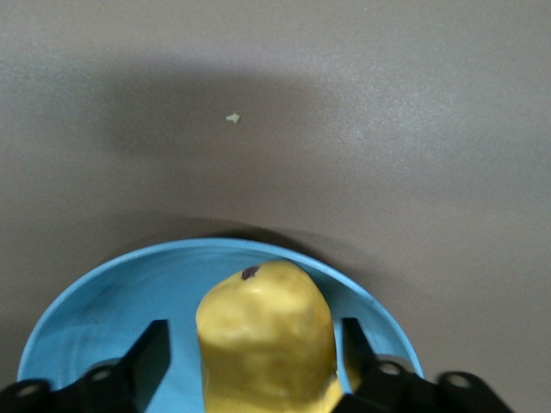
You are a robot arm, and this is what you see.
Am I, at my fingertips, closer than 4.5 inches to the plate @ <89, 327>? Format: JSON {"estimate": true}
